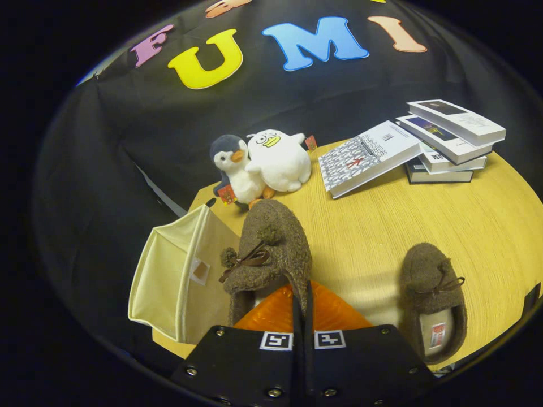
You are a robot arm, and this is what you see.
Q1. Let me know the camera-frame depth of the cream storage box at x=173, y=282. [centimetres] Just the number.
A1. 34.3

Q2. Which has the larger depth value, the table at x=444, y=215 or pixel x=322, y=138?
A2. pixel x=322, y=138

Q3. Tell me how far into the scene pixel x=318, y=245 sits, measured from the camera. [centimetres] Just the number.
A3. 34.5

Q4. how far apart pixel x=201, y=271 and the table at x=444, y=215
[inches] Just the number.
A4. 16.7

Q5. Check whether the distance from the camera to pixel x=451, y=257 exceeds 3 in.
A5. Yes

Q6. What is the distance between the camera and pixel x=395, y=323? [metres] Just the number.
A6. 0.168

